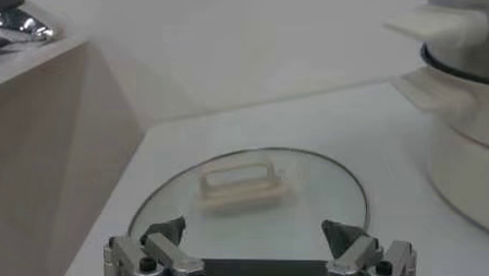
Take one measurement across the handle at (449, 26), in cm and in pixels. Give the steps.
Real span ≈ 7.7 cm
Endpoints: (391, 20), (488, 31)
Apparent span = √((488 - 391)² + (31 - 20)²) = 98 px
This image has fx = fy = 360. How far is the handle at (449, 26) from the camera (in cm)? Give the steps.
Depth = focal length · real span / apparent span = 360 · 7.7 / 98 = 28.3 cm
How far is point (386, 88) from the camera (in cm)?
65.7
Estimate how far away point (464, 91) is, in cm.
28.5
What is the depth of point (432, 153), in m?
0.380
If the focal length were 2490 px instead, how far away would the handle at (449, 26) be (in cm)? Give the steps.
Depth = focal length · real span / apparent span = 2490 · 7.7 / 98 = 195.6 cm
